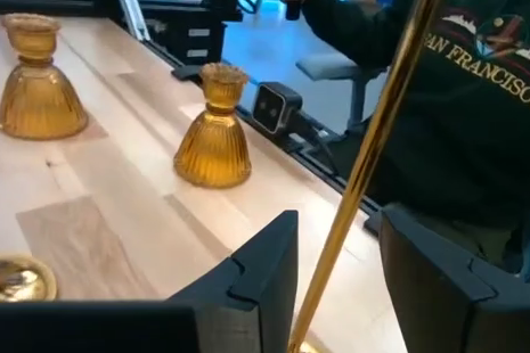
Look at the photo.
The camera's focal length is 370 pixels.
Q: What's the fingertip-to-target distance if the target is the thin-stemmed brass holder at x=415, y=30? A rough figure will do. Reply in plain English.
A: 0.06 m, roughly.
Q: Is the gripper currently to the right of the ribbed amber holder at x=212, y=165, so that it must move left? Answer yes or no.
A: Yes.
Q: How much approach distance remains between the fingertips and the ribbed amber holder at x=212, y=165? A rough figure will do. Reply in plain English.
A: That'd be 0.22 m.
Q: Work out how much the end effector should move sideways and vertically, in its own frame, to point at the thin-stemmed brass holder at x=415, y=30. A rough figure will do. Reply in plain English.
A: Move the gripper 0.02 m right and 0.06 m up.
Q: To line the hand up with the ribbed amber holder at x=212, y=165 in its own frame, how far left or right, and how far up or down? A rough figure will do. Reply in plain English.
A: Aligning the claw with the ribbed amber holder at x=212, y=165 in gripper coordinates takes 0.10 m left and 0.06 m down.
